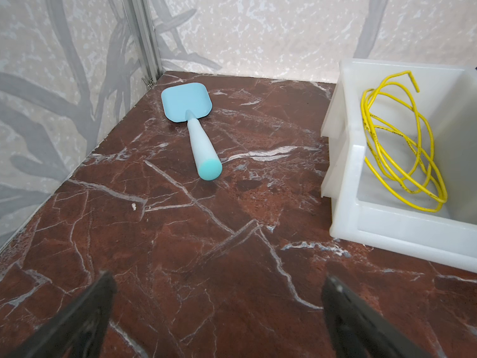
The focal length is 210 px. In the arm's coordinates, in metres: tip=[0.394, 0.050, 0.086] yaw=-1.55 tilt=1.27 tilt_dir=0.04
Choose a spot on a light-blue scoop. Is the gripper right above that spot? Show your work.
Light-blue scoop: pixel (185, 99)
Spot straight below the gripper: (221, 331)
Offset right in the image ≈ -0.048 m
Offset up in the image ≈ 0.266 m
Image right, in the arm's axes = (cos(yaw), sin(yaw)) = (cos(-1.55), sin(-1.55)) = (0.021, -1.000)
Image up, in the arm's axes = (-sin(yaw), cos(yaw)) = (1.000, 0.021)
Move = offset right × image right + offset up × image up = -0.048 × (0.021, -1.000) + 0.266 × (1.000, 0.021) = (0.265, 0.054) m
New position = tip + move = (0.394, 0.050) + (0.265, 0.054) = (0.659, 0.104) m
Length of the move = √(0.265² + 0.054²) = 0.270 m
Lined up (within 0.02 m)? 0.270 ≥ 0.02, so no
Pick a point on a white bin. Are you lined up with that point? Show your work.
White bin: pixel (465, 120)
Spot straight below the gripper: (221, 331)
Offset right in the image ≈ 0.226 m
Offset up in the image ≈ 0.131 m
Image right, in the arm's axes = (cos(yaw), sin(yaw)) = (cos(-1.55), sin(-1.55)) = (0.021, -1.000)
Image up, in the arm's axes = (-sin(yaw), cos(yaw)) = (1.000, 0.021)
Move = offset right × image right + offset up × image up = 0.226 × (0.021, -1.000) + 0.131 × (1.000, 0.021) = (0.136, -0.223) m
New position = tip + move = (0.394, 0.050) + (0.136, -0.223) = (0.530, -0.173) m
Length of the move = √(0.136² + (-0.223)²) = 0.261 m
Lined up (within 0.02 m)? 0.261 ≥ 0.02, so no
